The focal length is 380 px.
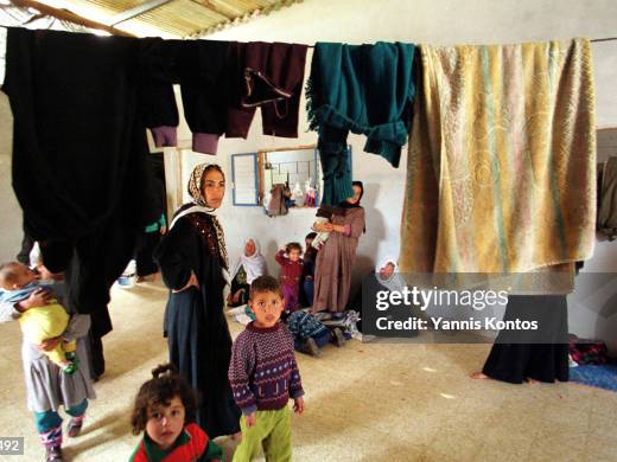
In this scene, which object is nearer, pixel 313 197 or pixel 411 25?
pixel 411 25

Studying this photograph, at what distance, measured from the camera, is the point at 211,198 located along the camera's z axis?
1.87 m

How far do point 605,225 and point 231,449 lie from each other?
3032 mm

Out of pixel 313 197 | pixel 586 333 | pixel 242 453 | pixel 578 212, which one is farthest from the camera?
pixel 313 197

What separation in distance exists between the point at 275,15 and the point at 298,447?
157 inches

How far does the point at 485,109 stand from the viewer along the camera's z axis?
1090mm

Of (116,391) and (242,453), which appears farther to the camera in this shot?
(116,391)

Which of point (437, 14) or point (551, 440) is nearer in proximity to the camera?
point (551, 440)

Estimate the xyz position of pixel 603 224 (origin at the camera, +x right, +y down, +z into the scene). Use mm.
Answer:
(2206, -50, 2907)

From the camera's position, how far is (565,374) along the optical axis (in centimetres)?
271

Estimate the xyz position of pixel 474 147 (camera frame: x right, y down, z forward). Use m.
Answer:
(0.47, -0.24, 1.09)

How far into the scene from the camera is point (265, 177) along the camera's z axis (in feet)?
14.7

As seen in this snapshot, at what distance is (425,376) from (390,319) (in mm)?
888

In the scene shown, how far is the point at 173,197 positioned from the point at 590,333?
4972mm

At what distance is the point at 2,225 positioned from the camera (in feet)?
14.3

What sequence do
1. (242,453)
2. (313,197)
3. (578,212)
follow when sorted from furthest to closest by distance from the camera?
(313,197) → (242,453) → (578,212)

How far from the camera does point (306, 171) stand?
419 cm

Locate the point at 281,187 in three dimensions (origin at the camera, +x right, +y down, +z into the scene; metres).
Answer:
(-0.31, -0.50, 4.33)

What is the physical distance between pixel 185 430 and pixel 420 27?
3540mm

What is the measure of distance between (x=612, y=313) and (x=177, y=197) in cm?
498

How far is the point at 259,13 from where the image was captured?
13.2ft

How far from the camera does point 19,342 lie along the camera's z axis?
3318 millimetres

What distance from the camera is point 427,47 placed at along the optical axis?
109 cm
